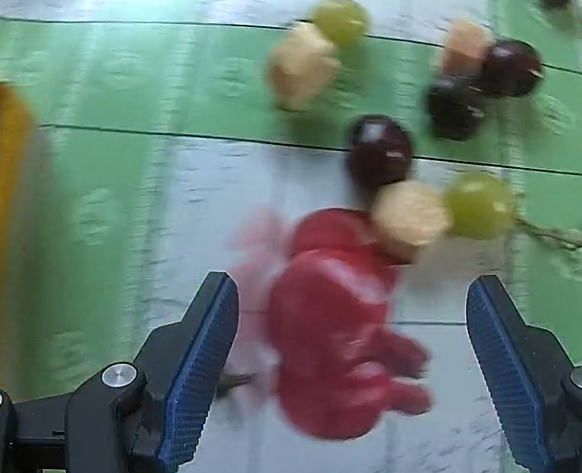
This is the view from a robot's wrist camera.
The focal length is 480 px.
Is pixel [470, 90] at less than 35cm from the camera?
Yep.

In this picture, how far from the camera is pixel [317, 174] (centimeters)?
Roughly 19.0cm.

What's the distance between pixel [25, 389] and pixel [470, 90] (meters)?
Roughly 0.218m.

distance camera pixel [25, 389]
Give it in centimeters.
Roughly 16.7cm.

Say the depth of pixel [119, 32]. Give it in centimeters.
Roughly 20.6cm.

